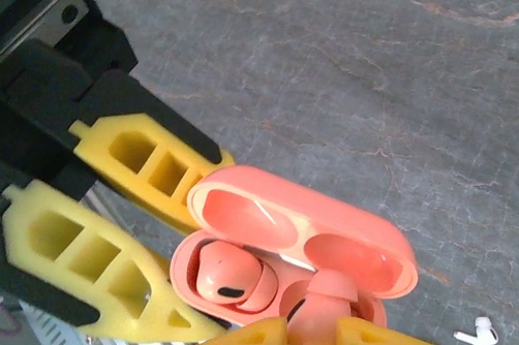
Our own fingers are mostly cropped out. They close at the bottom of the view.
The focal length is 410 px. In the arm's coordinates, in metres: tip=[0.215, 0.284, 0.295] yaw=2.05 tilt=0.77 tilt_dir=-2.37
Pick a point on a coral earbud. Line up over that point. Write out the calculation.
Coral earbud: at (312, 318)
Going straight down, the gripper lands at: (312, 335)
Offset right in the picture ≈ 0.000 m
Offset up in the picture ≈ 0.004 m
Picture right, in the arm's axes = (cos(yaw), sin(yaw)) = (cos(2.05), sin(2.05)) = (-0.461, 0.887)
Picture up, in the arm's axes = (-sin(yaw), cos(yaw)) = (-0.887, -0.461)
Move = offset right · picture right + offset up · picture up = 0.000 · (-0.461, 0.887) + 0.004 · (-0.887, -0.461) = (-0.004, -0.002) m
New position = tip + move = (0.215, 0.284) + (-0.004, -0.002) = (0.211, 0.282) m
Length of the move = √((-0.004)² + (-0.002)²) = 0.004 m
Lined up to begin with (within 0.02 m)? 0.004 < 0.02, so yes
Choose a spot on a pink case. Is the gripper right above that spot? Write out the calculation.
Pink case: at (246, 207)
Going straight down, the gripper lands at: (312, 335)
Offset right in the picture ≈ -0.019 m
Offset up in the picture ≈ 0.031 m
Picture right, in the arm's axes = (cos(yaw), sin(yaw)) = (cos(2.05), sin(2.05)) = (-0.461, 0.887)
Picture up, in the arm's axes = (-sin(yaw), cos(yaw)) = (-0.887, -0.461)
Move = offset right · picture right + offset up · picture up = -0.019 · (-0.461, 0.887) + 0.031 · (-0.887, -0.461) = (-0.019, -0.031) m
New position = tip + move = (0.215, 0.284) + (-0.019, -0.031) = (0.196, 0.253) m
Length of the move = √((-0.019)² + (-0.031)²) = 0.036 m
Lined up (within 0.02 m)? 0.036 ≥ 0.02, so no
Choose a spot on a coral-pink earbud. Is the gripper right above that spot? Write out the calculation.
Coral-pink earbud: at (232, 277)
Going straight down, the gripper lands at: (312, 335)
Offset right in the picture ≈ -0.021 m
Offset up in the picture ≈ 0.013 m
Picture right, in the arm's axes = (cos(yaw), sin(yaw)) = (cos(2.05), sin(2.05)) = (-0.461, 0.887)
Picture up, in the arm's axes = (-sin(yaw), cos(yaw)) = (-0.887, -0.461)
Move = offset right · picture right + offset up · picture up = -0.021 · (-0.461, 0.887) + 0.013 · (-0.887, -0.461) = (-0.002, -0.025) m
New position = tip + move = (0.215, 0.284) + (-0.002, -0.025) = (0.213, 0.259) m
Length of the move = √((-0.002)² + (-0.025)²) = 0.025 m
Lined up (within 0.02 m)? 0.025 ≥ 0.02, so no
